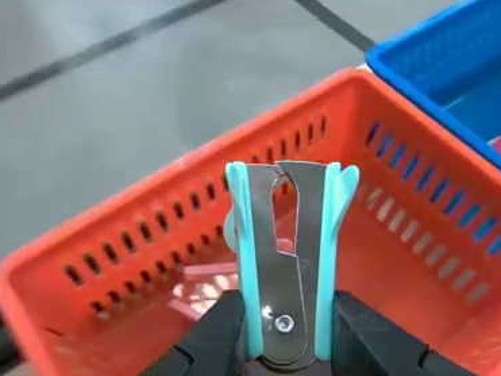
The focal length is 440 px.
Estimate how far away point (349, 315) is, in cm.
9.0
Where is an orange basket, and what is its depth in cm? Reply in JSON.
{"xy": [470, 265], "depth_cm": 16.7}
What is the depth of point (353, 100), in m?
0.173
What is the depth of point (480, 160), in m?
0.146
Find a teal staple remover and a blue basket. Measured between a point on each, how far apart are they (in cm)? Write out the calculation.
Teal staple remover: pixel (285, 279), depth ≈ 10.2 cm
Blue basket: pixel (497, 64), depth ≈ 24.0 cm
Gap across the image ≈ 16.9 cm
Depth gap = 24.0 − 10.2 = 13.8 cm
Distance = √(gap across the image² + depth gap²) = √(16.9² + 13.8²) = 21.8 cm
